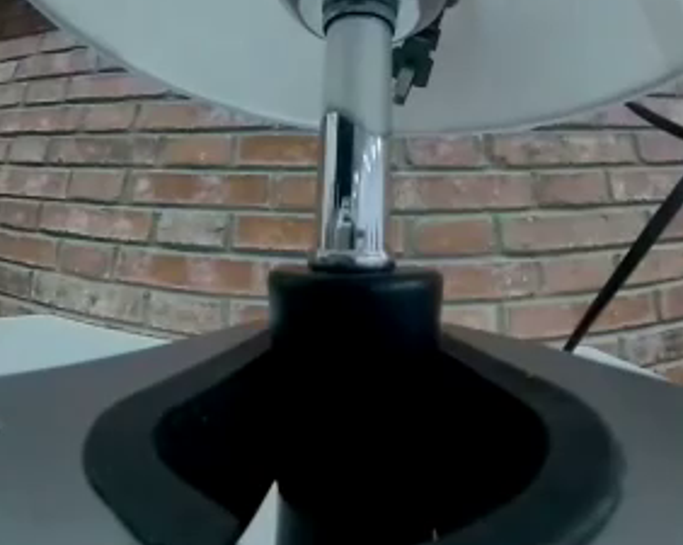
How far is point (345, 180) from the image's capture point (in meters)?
0.076

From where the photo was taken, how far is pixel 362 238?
77mm

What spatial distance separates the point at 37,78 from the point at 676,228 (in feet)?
3.809

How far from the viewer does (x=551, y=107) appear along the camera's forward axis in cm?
12.0

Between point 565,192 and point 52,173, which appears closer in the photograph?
point 565,192

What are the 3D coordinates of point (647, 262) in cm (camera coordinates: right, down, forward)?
(44.0, 1.6, 44.5)

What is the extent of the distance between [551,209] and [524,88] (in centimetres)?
40.4

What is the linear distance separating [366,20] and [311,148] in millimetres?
433

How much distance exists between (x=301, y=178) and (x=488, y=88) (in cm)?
38.7

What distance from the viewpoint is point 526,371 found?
0.073 meters

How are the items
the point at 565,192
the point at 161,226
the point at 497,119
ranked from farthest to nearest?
the point at 161,226, the point at 565,192, the point at 497,119

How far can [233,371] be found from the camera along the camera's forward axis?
0.079 meters

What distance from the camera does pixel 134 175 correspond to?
51.7 centimetres

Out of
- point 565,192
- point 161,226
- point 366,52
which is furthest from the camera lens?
point 161,226

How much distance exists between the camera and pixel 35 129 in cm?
53.9

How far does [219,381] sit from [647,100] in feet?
2.237

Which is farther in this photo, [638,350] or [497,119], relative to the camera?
[638,350]

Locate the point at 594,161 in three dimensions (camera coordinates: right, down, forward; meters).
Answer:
(0.369, -0.140, 0.445)

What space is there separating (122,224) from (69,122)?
23.1cm

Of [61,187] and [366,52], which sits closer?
[366,52]

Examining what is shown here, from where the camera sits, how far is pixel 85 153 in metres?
0.526

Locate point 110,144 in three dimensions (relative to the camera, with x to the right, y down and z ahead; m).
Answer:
(-0.381, -0.184, 0.520)

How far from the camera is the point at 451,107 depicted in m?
0.134
